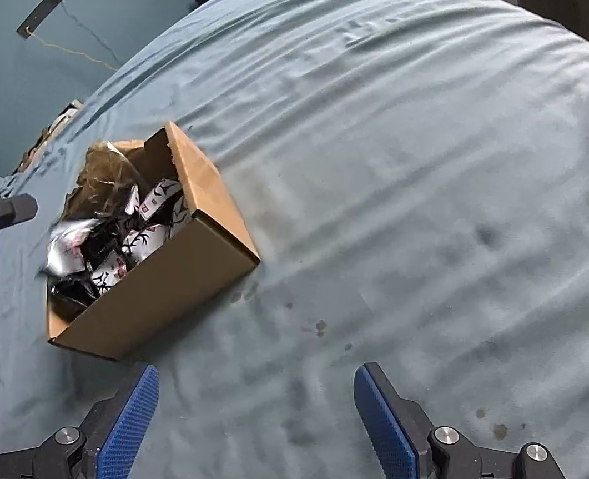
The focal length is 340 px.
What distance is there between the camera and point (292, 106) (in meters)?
0.332

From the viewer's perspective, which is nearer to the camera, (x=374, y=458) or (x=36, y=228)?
(x=374, y=458)

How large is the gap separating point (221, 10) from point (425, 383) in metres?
0.835

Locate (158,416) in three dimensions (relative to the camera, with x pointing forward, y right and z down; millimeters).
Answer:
(234, -109, 143)

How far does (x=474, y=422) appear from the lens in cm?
14.4

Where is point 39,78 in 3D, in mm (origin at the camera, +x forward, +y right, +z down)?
(1345, -1359, -956)

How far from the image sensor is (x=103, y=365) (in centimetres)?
28.1

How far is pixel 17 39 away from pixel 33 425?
6.331 ft

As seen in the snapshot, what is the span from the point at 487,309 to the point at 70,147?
86.8 centimetres

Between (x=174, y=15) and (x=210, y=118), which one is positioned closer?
(x=210, y=118)

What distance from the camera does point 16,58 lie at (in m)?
1.191

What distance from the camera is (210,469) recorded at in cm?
19.6

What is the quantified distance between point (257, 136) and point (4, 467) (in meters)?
0.331

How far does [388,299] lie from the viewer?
0.202 meters

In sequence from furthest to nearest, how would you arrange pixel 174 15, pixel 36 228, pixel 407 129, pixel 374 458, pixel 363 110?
pixel 174 15 → pixel 36 228 → pixel 363 110 → pixel 407 129 → pixel 374 458

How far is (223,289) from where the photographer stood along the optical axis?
263mm

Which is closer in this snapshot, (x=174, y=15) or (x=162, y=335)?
(x=162, y=335)

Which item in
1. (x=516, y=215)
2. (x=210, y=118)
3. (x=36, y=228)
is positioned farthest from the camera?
(x=36, y=228)

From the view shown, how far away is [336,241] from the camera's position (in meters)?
0.238

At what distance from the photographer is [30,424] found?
28.7 cm

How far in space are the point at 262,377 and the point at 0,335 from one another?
0.553 meters

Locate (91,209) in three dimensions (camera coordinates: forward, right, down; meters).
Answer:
(0.288, -0.194, -0.034)

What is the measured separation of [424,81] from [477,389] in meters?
0.253
